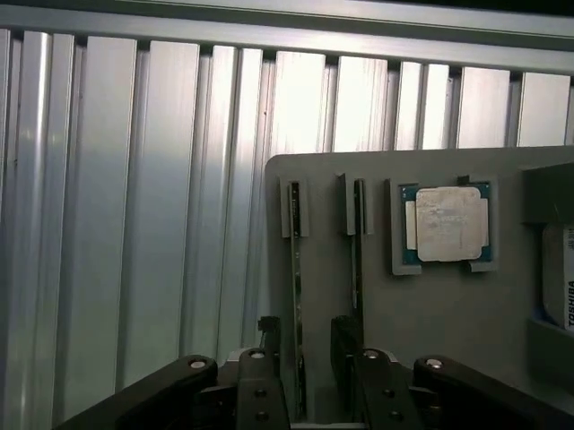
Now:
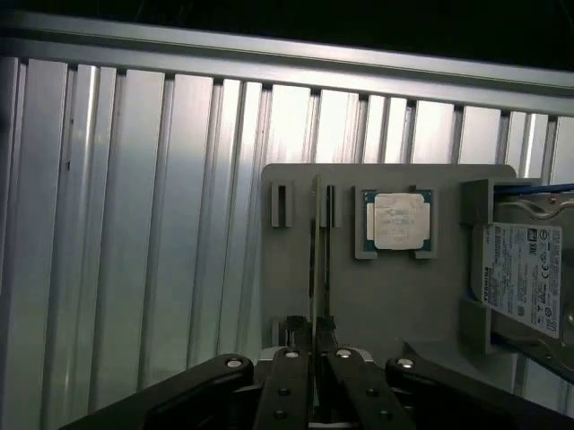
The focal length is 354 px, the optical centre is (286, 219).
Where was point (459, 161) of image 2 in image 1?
[519, 144]
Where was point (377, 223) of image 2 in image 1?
[419, 227]
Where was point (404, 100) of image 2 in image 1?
[445, 67]
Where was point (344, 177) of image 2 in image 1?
[375, 169]
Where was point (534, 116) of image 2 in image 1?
out of view
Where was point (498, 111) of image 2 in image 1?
[567, 78]
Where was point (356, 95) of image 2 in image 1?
[384, 62]
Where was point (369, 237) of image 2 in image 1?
[409, 246]
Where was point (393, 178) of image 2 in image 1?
[438, 168]
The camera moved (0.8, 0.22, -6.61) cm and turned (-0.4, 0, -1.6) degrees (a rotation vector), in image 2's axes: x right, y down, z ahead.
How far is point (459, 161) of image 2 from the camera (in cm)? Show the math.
In image 1: (519, 144)
Lens distortion: small
With the camera's turn undone = (519, 144) rotated by (0.4, 0, 1.6) degrees = (521, 148)
Parallax in x = 521 - 459 = 62 px
Pixels from centre = 521 - 286 = 235 px
Depth = (focal length * move right - pixels from centre * move ahead) / parallax = (354 * 0.8 - 235 * (-6.61)) / 62 = (283.2 - (-1553.35)) / 62 = 1836.55 / 62 = 29.6 cm
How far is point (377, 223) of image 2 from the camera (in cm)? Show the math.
In image 1: (419, 227)
Lens distortion: small
With the camera's turn undone = (419, 227) rotated by (0.4, 0, 1.6) degrees = (419, 228)
Parallax in x = 419 - 377 = 42 px
Pixels from centre = 419 - 286 = 133 px
Depth = (focal length * move right - pixels from centre * move ahead) / parallax = (354 * 0.8 - 133 * (-6.61)) / 42 = (283.2 - (-879.13)) / 42 = 1162.33 / 42 = 27.7 cm
